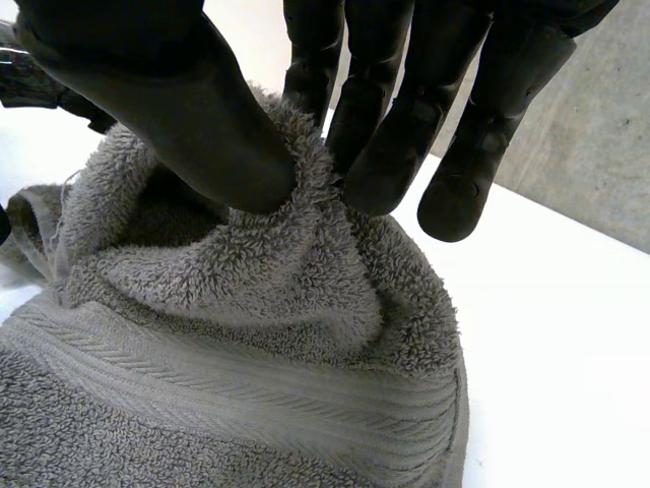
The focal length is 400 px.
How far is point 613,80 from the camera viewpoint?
0.550 metres

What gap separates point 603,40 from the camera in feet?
1.801

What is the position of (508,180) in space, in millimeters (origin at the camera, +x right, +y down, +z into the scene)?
(320, -103, 682)

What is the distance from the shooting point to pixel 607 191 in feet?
1.908

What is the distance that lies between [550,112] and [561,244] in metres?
0.218

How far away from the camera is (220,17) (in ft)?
2.573

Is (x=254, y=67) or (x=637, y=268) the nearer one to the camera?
(x=637, y=268)

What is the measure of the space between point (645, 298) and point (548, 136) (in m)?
0.281

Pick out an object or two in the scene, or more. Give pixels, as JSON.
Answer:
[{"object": "towel", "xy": [254, 357]}]

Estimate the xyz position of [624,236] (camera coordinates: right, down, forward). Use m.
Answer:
(0.441, -0.006, 0.577)

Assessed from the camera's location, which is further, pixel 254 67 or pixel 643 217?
pixel 254 67

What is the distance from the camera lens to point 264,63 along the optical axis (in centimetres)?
88.4

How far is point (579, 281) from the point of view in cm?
47.3

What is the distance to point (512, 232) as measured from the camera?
549mm

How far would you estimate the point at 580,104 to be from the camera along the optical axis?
583 millimetres

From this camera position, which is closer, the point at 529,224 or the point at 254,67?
the point at 529,224

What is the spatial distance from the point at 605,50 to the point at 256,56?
0.635 m

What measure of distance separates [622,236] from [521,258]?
0.213 m
